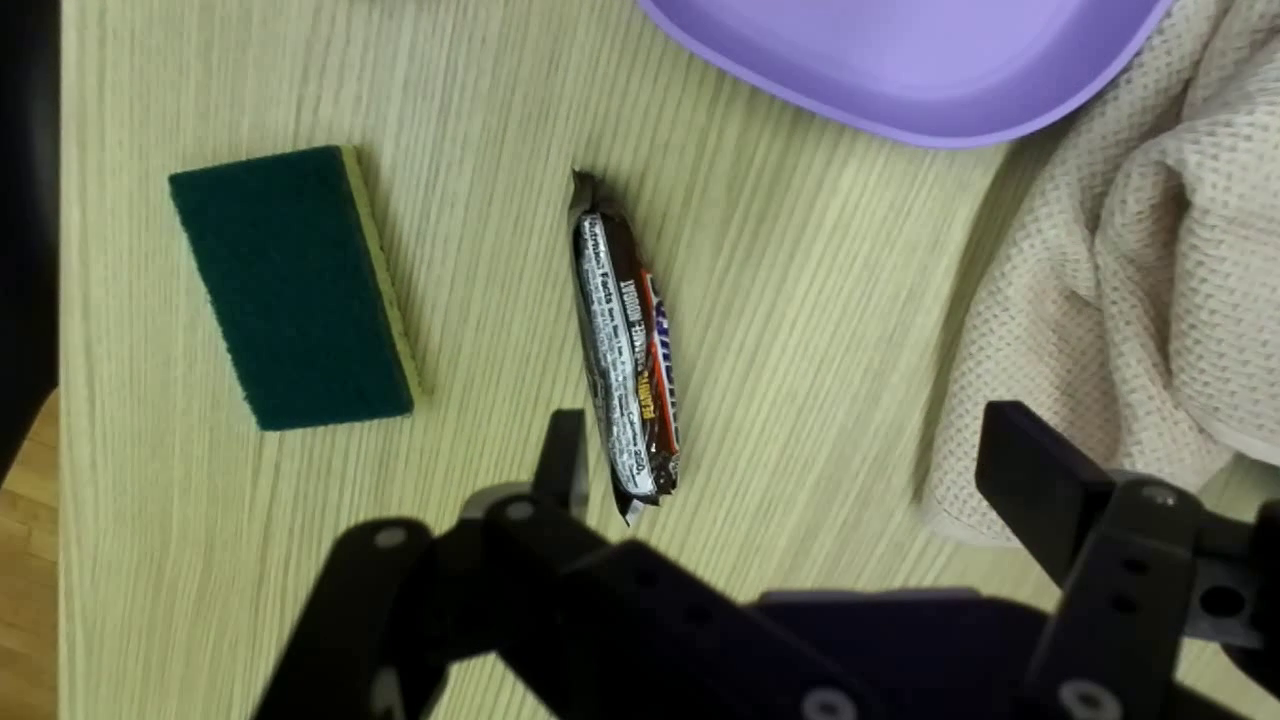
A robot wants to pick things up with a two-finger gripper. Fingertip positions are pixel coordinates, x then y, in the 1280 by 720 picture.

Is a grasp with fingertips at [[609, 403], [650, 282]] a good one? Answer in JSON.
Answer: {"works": false, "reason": "too_narrow"}

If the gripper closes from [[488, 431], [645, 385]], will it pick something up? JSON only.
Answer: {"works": false, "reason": "finger_hits_object"}

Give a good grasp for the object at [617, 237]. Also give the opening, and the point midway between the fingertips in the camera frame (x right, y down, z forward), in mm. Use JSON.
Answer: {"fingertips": [[563, 350], [696, 338]], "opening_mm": 55, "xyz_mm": [-7, -3, 296]}

